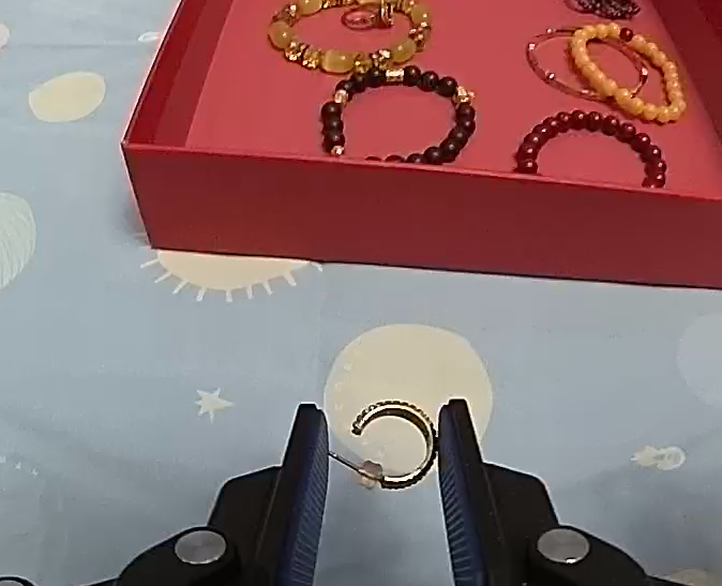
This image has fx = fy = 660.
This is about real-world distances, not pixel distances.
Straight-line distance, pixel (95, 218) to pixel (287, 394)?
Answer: 9.5 centimeters
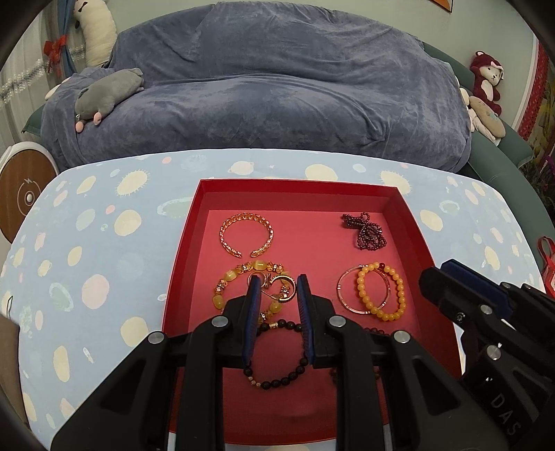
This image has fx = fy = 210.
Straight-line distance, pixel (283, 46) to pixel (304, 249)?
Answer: 108.3 centimeters
